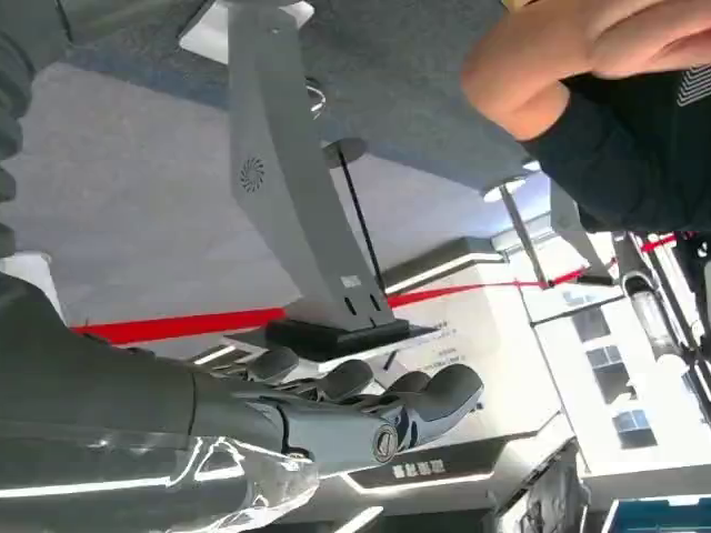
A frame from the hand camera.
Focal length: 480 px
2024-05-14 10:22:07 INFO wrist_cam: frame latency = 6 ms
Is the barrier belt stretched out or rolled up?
It is stretched out across the space.
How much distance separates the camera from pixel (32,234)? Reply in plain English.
Pixel (32,234) sits 2.20 metres from the camera.
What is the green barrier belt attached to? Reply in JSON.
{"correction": "the barrier belt is red, not green", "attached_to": "thin posts"}
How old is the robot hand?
Can't tell from the photo.
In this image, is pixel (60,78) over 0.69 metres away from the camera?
Yes.
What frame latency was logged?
The logged frame latency was 6 ms.
